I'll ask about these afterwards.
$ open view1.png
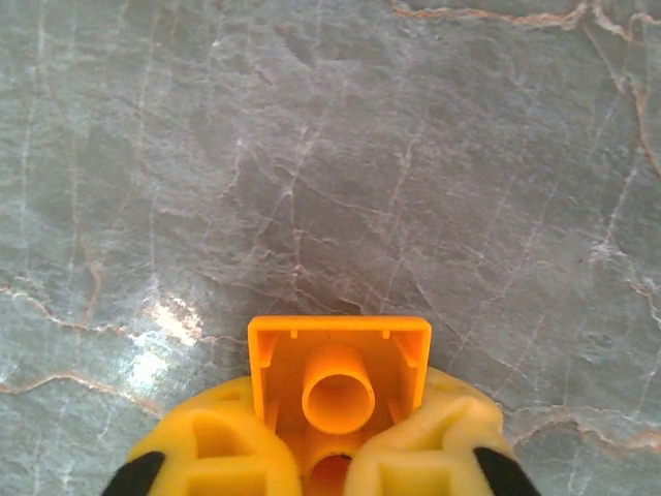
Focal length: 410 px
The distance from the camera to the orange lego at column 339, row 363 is 7.5 centimeters.
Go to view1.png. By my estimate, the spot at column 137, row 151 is 8.7 centimeters from the camera.
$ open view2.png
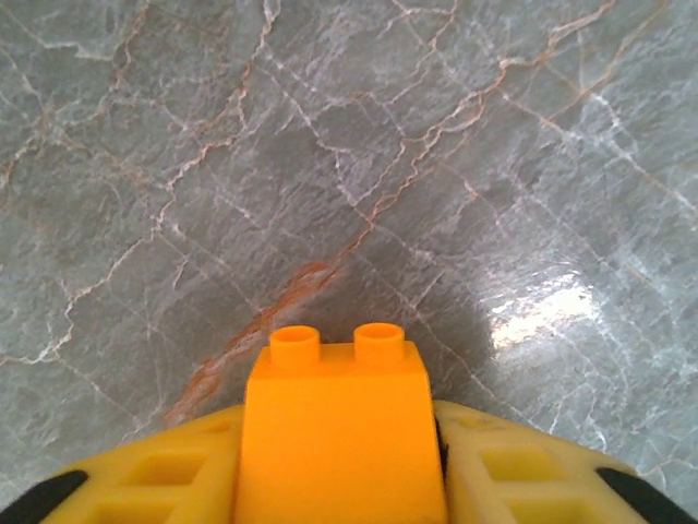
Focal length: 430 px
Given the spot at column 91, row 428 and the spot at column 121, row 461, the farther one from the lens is the spot at column 91, row 428.
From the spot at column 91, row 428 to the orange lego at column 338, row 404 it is 6.1 centimeters.
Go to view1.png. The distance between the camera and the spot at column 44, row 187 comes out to 8.7 centimeters.
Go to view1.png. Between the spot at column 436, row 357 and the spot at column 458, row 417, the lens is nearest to the spot at column 458, row 417.
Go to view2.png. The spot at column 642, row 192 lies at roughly 8.3 centimeters from the camera.
